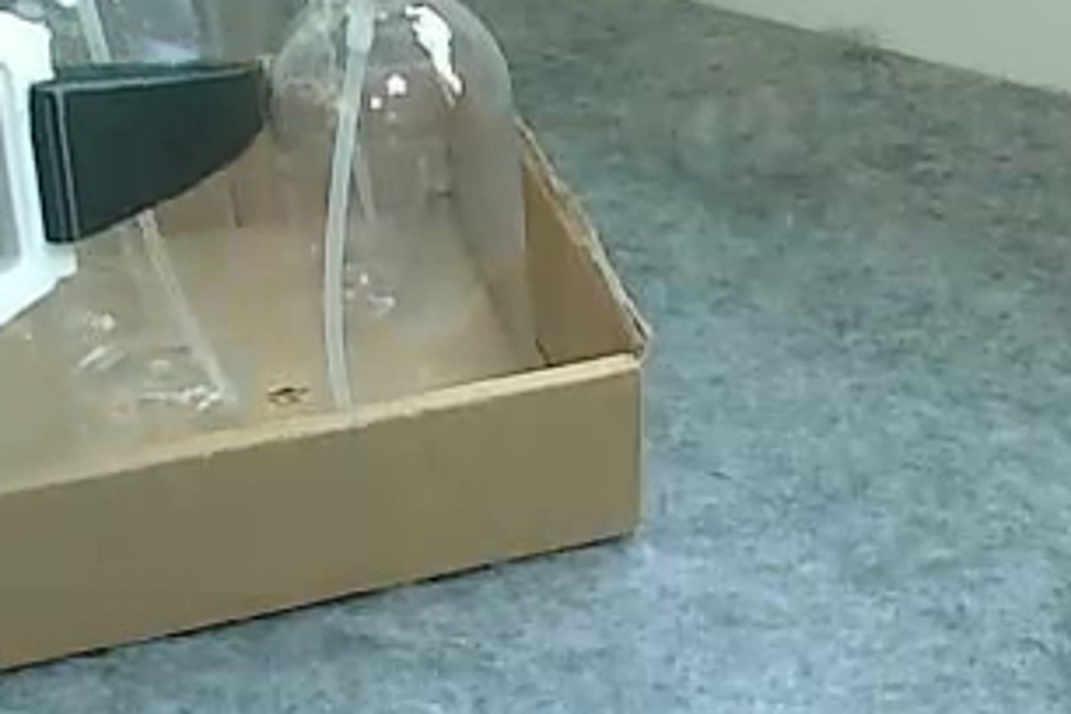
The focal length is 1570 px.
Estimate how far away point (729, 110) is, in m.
0.441
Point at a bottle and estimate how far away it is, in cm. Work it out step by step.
Position in the image: (393, 106)
Opposite edges: (271, 74), (497, 46)
Apparent span = sqrt((497 - 271)^2 + (74 - 46)^2) = 228 px
Physical span: about 3.8 cm
Distance = focal length * physical span / apparent span = 1570 * 3.8 / 228 = 26.2 cm
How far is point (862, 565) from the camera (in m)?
0.300
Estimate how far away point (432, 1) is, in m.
0.257
